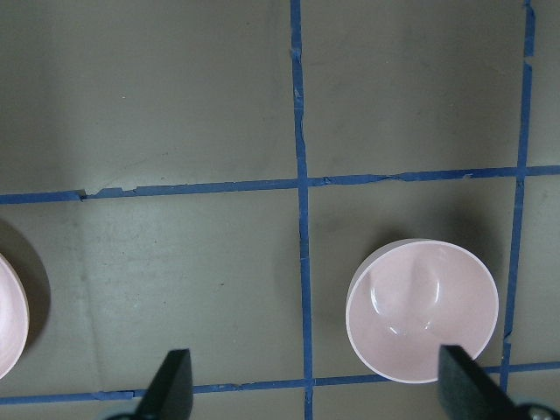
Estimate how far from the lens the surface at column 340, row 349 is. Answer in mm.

473 millimeters

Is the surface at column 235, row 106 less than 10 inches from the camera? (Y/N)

N

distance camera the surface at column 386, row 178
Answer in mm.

432 millimeters

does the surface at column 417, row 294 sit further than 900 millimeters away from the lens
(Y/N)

N

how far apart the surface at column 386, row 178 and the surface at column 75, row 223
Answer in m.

0.333 meters

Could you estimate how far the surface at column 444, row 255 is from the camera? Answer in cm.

42.3 centimeters

